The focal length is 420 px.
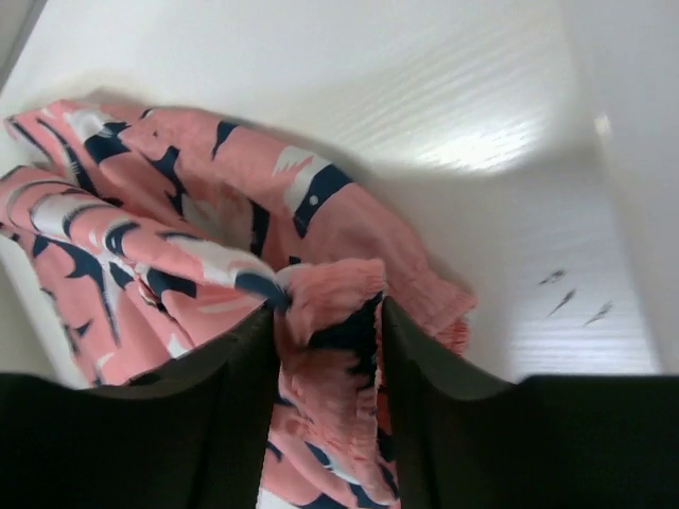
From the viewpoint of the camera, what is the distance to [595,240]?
159 mm

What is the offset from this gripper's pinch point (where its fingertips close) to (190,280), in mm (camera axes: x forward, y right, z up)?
(52, -71, 5)

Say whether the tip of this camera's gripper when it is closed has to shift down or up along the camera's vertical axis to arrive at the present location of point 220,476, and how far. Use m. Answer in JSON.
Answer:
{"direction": "down", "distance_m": 0.021}

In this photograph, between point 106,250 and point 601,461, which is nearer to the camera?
point 601,461

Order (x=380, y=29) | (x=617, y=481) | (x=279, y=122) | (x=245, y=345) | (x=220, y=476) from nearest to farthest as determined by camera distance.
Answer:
(x=617, y=481), (x=220, y=476), (x=245, y=345), (x=380, y=29), (x=279, y=122)

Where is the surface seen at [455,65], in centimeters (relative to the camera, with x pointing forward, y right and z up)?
(16.7, 4.3, 7.5)

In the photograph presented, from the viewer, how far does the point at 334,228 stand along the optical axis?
0.202m

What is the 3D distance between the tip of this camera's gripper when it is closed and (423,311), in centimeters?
5.6

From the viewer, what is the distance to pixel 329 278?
13.7 centimetres

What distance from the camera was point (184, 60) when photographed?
25.7 centimetres

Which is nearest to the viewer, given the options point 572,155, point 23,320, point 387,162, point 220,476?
point 220,476

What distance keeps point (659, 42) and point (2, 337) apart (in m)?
0.908

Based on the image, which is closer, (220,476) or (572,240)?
(220,476)

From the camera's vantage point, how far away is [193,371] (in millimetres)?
81

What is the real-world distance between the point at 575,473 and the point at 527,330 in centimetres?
17.2

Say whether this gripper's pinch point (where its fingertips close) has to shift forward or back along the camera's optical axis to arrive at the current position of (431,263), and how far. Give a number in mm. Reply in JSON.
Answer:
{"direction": "forward", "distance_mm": 56}

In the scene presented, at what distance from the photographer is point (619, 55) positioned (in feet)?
0.446

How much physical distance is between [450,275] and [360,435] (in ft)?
0.290

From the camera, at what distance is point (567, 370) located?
18.3cm

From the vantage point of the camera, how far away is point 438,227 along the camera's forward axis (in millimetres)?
196

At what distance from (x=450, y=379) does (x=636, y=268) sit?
0.388 feet

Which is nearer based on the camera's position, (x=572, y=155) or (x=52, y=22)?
(x=572, y=155)

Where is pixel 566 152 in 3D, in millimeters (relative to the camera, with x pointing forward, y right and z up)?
(155, 81, 37)

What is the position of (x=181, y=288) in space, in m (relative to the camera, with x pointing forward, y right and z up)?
(0.202, -0.081, -0.018)

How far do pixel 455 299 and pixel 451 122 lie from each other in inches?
3.10

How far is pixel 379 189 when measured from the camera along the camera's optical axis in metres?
0.208

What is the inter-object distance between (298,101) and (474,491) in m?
0.205
